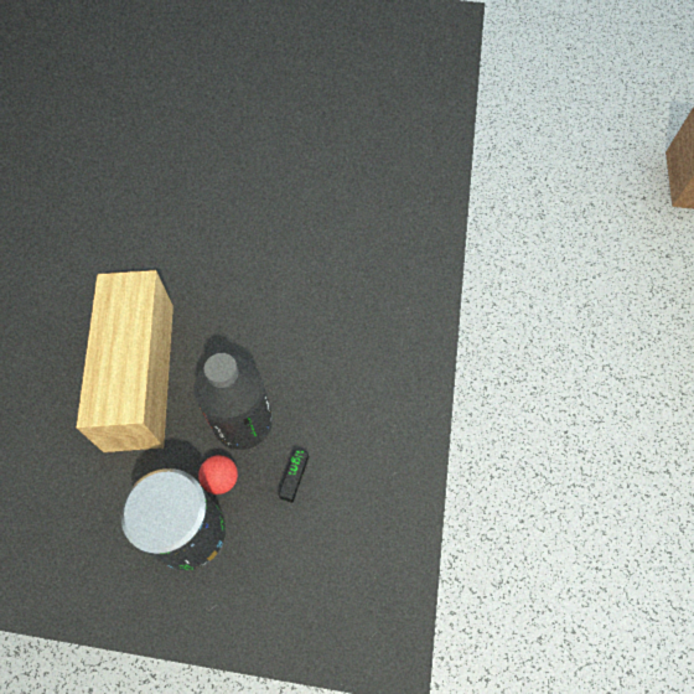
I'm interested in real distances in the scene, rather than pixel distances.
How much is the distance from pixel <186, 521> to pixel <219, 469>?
Approx. 9.8cm
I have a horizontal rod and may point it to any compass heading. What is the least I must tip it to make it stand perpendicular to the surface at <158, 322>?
Approx. 1°
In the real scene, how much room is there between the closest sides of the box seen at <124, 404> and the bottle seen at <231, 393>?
Approx. 5.3cm
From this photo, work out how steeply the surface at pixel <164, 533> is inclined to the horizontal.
Approx. 0°
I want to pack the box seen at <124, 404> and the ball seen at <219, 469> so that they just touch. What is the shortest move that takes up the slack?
Approx. 5.7cm
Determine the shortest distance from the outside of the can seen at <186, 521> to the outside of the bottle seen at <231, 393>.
Approx. 6.0cm
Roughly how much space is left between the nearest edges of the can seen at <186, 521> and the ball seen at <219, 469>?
Approx. 0.5cm
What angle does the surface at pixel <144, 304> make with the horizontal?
Approx. 0°
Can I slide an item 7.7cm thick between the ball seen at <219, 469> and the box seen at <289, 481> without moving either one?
No
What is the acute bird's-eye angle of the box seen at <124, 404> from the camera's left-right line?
Approx. 86°
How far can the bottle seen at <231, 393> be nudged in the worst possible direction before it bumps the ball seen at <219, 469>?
Approx. 1.6cm
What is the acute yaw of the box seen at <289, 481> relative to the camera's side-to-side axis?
Approx. 73°
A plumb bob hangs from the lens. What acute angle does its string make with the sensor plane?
Approx. 62°
